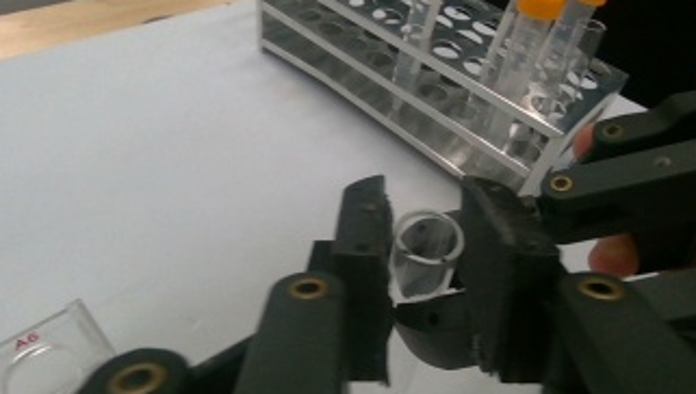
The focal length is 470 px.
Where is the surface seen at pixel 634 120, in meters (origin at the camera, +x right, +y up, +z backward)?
(0.079, 0.021, -0.126)

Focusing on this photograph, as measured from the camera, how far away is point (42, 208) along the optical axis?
0.823ft

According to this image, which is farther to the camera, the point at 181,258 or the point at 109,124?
the point at 109,124

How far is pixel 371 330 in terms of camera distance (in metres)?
0.081

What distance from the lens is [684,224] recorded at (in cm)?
12.5

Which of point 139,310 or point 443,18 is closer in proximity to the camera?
point 139,310

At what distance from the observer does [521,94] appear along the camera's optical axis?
0.251m

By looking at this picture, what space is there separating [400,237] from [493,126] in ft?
0.625

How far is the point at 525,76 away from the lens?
24.8cm

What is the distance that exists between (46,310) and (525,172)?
246 mm

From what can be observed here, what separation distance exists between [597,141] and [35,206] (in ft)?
0.863

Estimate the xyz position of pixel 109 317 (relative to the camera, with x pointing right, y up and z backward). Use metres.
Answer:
(-0.106, -0.054, -0.214)

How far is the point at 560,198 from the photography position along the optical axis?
0.397 feet

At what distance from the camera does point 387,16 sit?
0.305 m

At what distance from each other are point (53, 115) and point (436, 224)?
0.944ft

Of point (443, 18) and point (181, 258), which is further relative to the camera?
point (443, 18)

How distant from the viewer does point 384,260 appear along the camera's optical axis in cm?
7.9
